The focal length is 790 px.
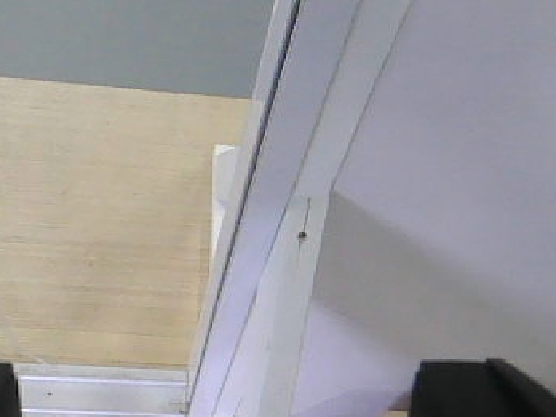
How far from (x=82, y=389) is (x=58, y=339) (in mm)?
88

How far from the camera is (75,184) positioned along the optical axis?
127.6 centimetres

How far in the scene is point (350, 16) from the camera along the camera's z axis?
0.456 metres

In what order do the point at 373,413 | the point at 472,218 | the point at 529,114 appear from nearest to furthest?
the point at 529,114 → the point at 472,218 → the point at 373,413

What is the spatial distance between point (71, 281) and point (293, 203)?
652 mm

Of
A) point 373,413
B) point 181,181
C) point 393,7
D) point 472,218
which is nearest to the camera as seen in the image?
point 393,7

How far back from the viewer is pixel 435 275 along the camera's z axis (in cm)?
74.6

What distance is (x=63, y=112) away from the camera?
1.354 metres

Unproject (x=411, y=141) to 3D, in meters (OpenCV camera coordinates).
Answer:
(0.095, -0.048, 0.577)

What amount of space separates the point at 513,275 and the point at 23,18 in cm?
79.0

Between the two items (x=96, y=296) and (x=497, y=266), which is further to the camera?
(x=96, y=296)

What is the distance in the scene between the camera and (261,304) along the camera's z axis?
2.337ft

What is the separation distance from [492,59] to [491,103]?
0.042m

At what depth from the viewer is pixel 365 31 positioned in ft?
1.554

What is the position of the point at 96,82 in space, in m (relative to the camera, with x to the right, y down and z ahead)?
(-0.346, -0.241, 1.491)

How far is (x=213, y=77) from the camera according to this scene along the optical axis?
4.621ft

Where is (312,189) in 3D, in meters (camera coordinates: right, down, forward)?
(0.026, -0.015, 0.614)

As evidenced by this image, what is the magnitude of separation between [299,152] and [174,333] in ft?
2.199

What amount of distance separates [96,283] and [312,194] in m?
0.654

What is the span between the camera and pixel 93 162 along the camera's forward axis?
1.307 meters

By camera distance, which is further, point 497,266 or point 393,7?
point 497,266

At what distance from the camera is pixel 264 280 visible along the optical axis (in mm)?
701

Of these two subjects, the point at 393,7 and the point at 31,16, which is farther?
the point at 31,16
